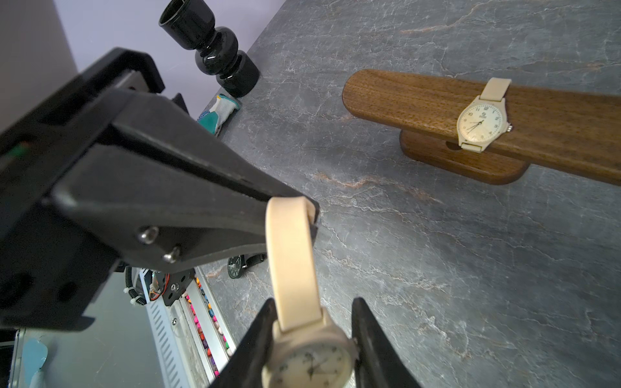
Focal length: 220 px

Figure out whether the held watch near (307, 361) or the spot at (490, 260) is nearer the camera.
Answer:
the held watch near (307, 361)
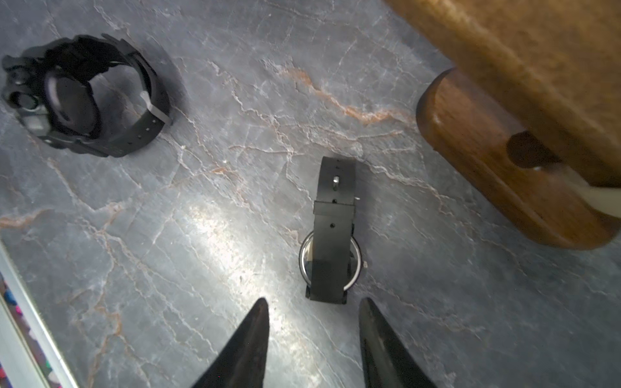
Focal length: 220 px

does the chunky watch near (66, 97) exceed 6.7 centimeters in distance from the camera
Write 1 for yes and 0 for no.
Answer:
1
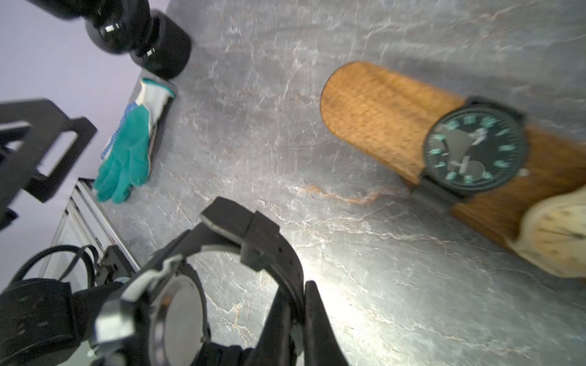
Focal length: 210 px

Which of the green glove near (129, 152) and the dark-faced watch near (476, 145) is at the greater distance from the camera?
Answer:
the green glove
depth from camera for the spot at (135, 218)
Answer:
roughly 35.6 centimeters
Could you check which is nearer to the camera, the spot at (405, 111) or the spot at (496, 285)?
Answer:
the spot at (405, 111)
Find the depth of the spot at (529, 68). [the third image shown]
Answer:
roughly 16.3 centimeters
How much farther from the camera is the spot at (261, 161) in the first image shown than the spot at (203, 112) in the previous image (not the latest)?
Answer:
24.3 centimeters
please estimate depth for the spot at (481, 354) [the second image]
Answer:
roughly 13.2 centimeters
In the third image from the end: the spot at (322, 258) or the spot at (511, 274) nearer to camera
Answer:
the spot at (511, 274)
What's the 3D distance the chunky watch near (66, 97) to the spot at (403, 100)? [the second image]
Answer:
roughly 21.9 centimeters
